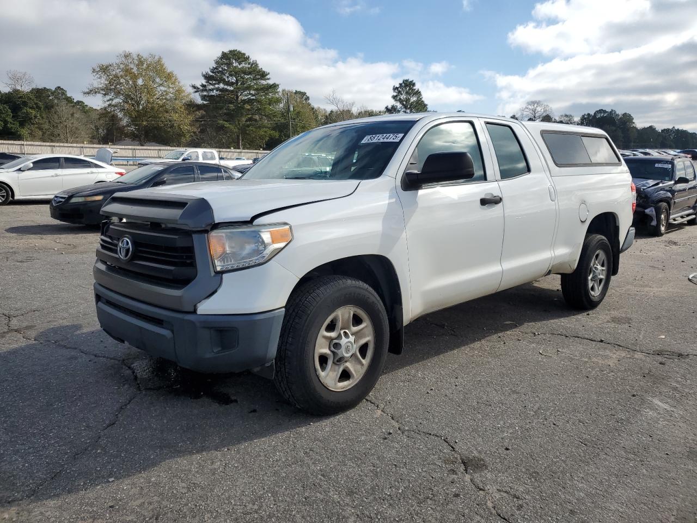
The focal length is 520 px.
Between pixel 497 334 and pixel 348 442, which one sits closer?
pixel 348 442

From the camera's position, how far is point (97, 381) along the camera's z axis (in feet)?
12.1

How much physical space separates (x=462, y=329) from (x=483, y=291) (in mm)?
933

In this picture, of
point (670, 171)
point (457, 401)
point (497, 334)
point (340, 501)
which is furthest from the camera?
point (670, 171)

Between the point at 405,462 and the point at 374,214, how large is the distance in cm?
148

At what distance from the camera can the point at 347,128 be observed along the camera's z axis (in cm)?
428

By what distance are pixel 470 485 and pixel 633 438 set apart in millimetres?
1173

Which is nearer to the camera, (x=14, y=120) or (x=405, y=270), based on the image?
(x=405, y=270)

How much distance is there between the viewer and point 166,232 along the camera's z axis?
2.99 meters

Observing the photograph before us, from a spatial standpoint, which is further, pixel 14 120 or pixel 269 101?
pixel 269 101

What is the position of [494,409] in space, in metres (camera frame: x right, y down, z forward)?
(0.94, 0.95, 3.37)

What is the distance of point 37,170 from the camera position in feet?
48.9

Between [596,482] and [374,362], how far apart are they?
1.39 metres

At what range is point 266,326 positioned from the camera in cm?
279

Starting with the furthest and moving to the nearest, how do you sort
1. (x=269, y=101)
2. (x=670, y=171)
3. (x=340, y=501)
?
(x=269, y=101) → (x=670, y=171) → (x=340, y=501)

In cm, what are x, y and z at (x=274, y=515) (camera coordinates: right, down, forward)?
(-33, 113, 233)

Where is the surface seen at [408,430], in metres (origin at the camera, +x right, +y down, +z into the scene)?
(0.35, 1.00, 3.10)

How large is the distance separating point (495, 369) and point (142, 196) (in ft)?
9.28

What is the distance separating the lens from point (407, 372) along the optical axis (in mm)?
3959

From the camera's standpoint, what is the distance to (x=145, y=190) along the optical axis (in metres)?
3.45

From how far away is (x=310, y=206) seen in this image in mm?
3070

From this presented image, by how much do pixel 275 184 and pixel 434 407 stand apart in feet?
5.90

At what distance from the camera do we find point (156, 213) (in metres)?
3.04
